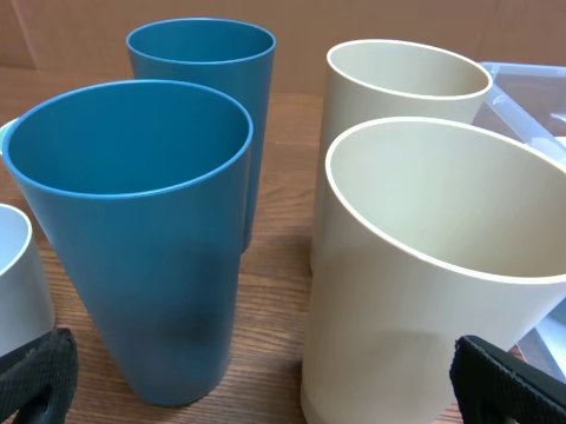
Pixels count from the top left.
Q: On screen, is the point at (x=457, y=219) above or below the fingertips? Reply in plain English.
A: The point at (x=457, y=219) appears above the fingertips in the picture.
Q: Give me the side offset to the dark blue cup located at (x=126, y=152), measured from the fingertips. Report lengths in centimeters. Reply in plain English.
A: About 6.9 centimetres left, I think.
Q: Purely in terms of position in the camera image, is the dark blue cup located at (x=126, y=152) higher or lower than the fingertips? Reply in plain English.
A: The dark blue cup located at (x=126, y=152) is higher in the camera image.
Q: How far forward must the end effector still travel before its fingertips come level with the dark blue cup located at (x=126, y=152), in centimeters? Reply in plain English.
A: Still 11.1 centimetres.
